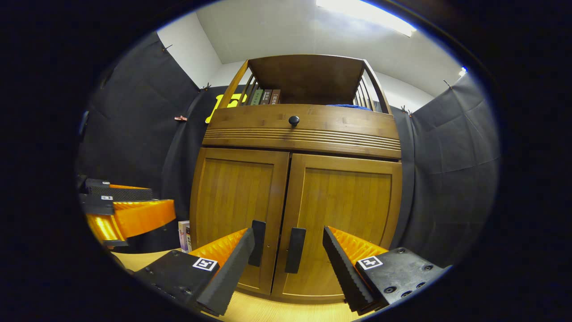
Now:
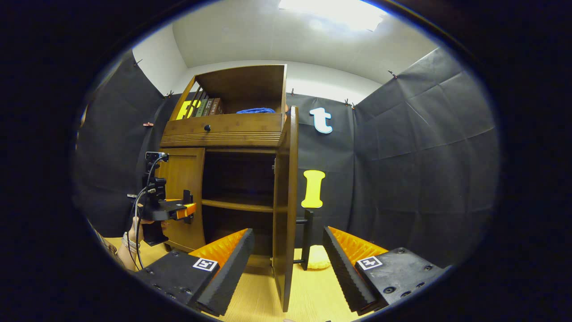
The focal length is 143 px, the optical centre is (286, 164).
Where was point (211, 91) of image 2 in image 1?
[266, 82]
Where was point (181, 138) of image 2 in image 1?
[243, 134]
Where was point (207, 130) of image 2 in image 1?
[293, 125]
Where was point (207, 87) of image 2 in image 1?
[261, 77]
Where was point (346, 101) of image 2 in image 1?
[402, 108]
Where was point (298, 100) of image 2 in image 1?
hidden
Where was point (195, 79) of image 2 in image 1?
[247, 65]
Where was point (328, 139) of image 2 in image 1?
hidden
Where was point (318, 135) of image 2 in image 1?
hidden
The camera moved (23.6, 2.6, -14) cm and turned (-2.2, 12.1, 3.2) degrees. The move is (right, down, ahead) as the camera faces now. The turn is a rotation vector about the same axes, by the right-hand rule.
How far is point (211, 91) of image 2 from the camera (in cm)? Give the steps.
Match in image 1: (266, 82)
Lens distortion: too large to triangulate
Depth ≈ 77.9 cm
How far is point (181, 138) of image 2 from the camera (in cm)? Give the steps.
Match in image 1: (243, 134)
Lens distortion: too large to triangulate
Depth ≈ 46.0 cm
